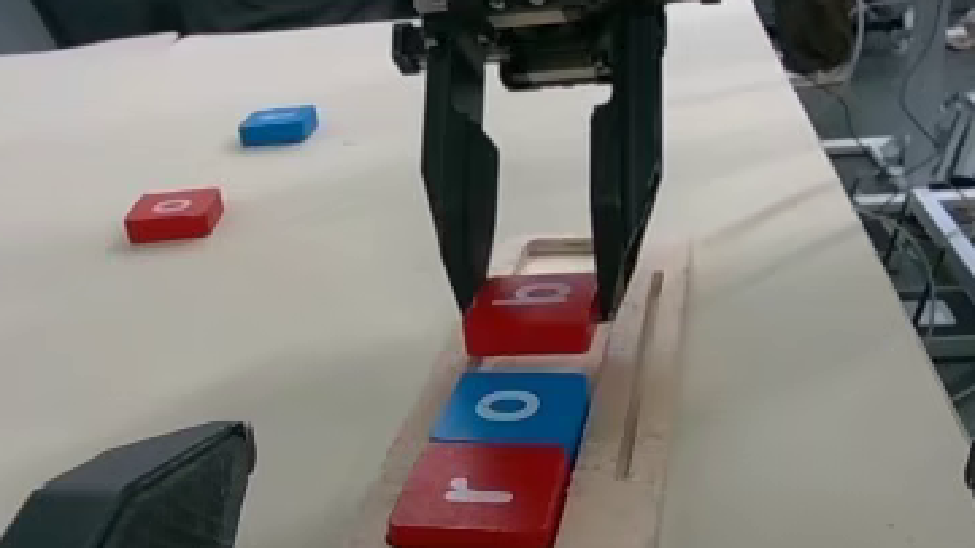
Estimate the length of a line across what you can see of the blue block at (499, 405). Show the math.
Real size ≈ 3.0 cm
Opposite edges: (451, 399), (584, 418)
Apparent size = √((584 − 451)² + (418 − 399)²) = 134 px
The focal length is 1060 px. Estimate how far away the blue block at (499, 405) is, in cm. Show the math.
Depth = focal length × real size / apparent size = 1060 × 3.0 / 134 = 23.7 cm
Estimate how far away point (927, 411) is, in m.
0.235
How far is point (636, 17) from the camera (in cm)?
24.3
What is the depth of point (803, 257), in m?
0.305
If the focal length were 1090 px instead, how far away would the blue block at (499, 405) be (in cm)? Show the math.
Depth = focal length × real size / apparent size = 1090 × 3.0 / 134 = 24.4 cm
